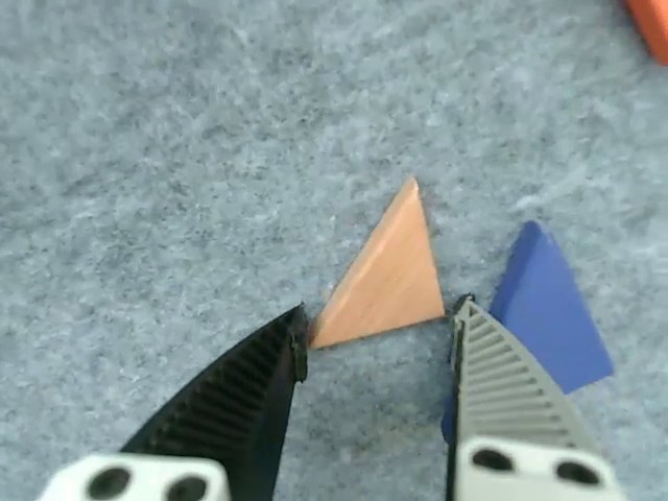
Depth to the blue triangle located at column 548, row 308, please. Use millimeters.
103 millimeters
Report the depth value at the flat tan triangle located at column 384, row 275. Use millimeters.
106 millimeters
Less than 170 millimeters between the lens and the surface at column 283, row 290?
Yes
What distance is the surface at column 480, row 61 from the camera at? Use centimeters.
9.5 centimeters
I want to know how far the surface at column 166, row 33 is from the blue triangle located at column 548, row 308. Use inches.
3.8 inches
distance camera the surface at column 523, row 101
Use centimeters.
9.9 centimeters
